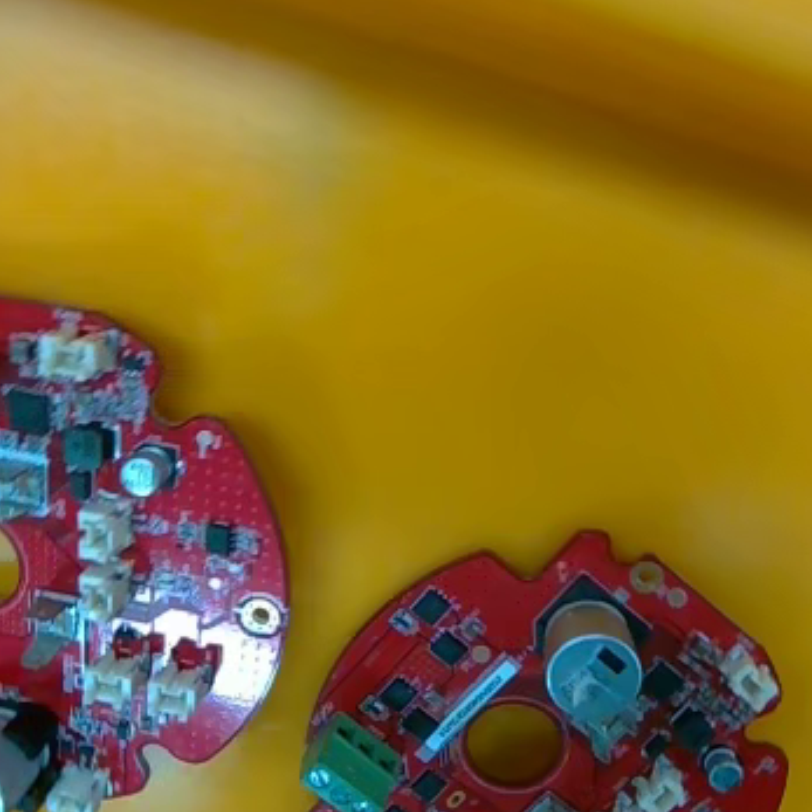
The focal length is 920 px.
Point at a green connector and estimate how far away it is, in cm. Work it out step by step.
Position in the image: (352, 771)
Opposite edges: (312, 740), (389, 797)
Span in the image = √((389 - 312)² + (797 - 740)²) = 96 px
Actual span ≈ 1.8 cm
Depth = focal length · actual span / span in the image = 920 · 1.8 / 96 = 17.2 cm
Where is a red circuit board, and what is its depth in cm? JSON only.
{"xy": [494, 618], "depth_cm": 16.9}
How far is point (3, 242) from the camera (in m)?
0.139
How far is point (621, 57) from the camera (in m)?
0.138
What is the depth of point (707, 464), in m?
0.165
